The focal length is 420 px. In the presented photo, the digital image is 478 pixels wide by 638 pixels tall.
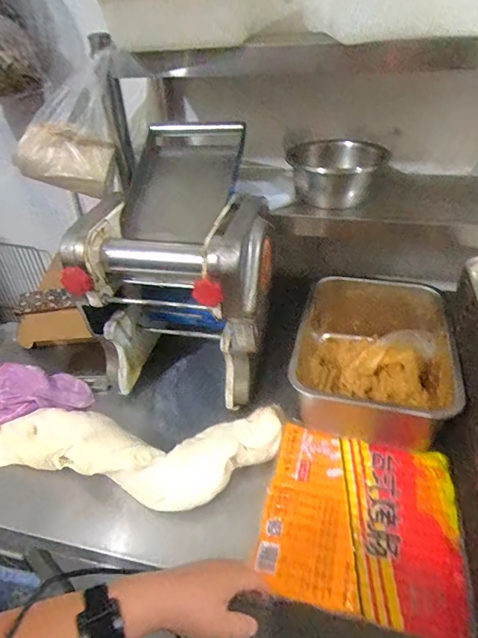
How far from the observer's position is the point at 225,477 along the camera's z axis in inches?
26.49

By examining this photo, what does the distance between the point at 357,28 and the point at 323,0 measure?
6.1 centimetres

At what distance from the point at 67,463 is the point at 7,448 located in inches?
5.05

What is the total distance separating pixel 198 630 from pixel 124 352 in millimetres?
505

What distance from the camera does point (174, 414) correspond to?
0.814 meters

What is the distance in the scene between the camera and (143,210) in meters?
0.794

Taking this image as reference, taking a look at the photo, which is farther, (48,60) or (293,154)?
(48,60)

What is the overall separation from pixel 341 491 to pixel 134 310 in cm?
48.6

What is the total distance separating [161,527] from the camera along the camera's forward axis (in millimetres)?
738

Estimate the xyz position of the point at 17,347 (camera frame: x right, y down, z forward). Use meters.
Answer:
(-0.509, 0.065, 0.974)

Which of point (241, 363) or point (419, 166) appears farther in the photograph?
point (419, 166)

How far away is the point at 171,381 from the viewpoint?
868 mm

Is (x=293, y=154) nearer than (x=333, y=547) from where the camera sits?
No

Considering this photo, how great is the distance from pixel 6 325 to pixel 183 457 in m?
0.934

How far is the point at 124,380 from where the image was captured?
831mm

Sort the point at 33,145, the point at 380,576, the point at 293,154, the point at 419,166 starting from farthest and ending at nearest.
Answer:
the point at 419,166 > the point at 293,154 > the point at 33,145 > the point at 380,576

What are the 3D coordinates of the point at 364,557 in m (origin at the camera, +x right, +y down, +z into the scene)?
(0.166, 0.315, 0.560)

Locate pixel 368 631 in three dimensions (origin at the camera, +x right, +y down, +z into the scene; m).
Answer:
(0.332, 0.804, 1.093)

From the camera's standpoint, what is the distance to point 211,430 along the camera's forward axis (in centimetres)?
73.1

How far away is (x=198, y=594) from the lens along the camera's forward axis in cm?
41.7

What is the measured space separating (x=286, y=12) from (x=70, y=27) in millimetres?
568

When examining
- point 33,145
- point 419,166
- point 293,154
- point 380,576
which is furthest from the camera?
point 419,166

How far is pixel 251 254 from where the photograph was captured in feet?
2.075
